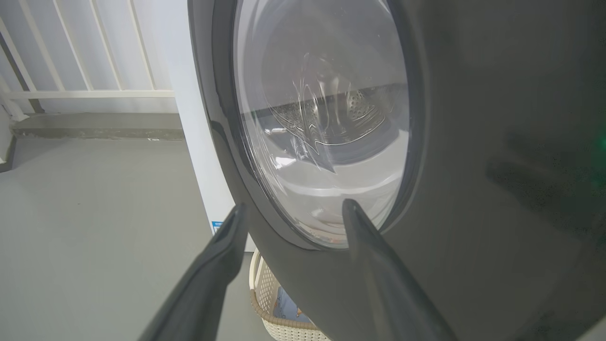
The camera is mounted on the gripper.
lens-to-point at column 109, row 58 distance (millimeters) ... 1036
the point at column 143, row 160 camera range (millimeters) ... 1047
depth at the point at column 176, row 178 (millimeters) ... 934
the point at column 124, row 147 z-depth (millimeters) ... 1147
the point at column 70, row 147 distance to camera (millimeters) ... 1124
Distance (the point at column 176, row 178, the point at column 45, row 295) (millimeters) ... 502
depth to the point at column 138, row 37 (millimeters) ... 1005
